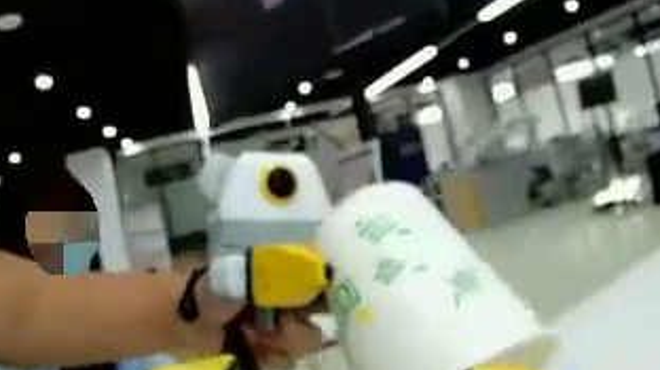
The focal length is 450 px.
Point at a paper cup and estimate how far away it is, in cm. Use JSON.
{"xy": [422, 309], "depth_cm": 13.5}
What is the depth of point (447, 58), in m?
6.03
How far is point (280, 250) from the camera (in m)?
0.18
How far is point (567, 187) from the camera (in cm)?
533.9
